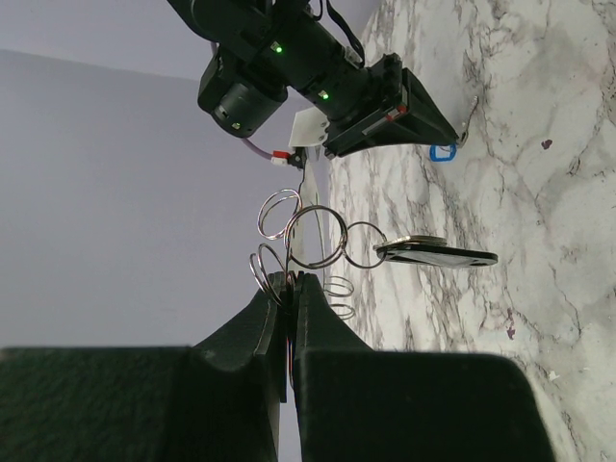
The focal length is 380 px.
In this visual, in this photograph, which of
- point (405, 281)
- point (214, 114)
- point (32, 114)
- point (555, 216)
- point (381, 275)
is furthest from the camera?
point (32, 114)

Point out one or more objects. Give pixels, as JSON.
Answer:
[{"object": "keyring", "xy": [313, 236]}, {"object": "flat dark tag", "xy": [435, 254]}, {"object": "ring", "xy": [443, 152]}]

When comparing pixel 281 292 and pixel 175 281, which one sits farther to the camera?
pixel 175 281

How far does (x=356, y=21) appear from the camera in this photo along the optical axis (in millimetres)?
735

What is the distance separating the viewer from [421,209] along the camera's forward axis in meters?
0.46

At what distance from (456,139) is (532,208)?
4.92 inches

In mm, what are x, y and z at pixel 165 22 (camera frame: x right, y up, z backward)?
(-292, 425, -745)

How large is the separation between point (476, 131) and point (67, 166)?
0.76 m

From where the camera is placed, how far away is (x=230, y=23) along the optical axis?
0.891 feet

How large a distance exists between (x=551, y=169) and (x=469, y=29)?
204 millimetres

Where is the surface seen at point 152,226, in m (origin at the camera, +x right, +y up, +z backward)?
(-0.321, 0.018, -0.761)

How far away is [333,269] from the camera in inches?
31.23

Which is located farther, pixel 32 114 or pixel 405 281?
pixel 32 114

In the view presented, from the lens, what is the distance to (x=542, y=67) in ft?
0.97

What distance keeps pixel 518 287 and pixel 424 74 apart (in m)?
0.31

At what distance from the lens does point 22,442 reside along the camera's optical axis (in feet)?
0.10

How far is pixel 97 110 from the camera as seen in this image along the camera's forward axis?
0.80 metres

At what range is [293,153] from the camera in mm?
434
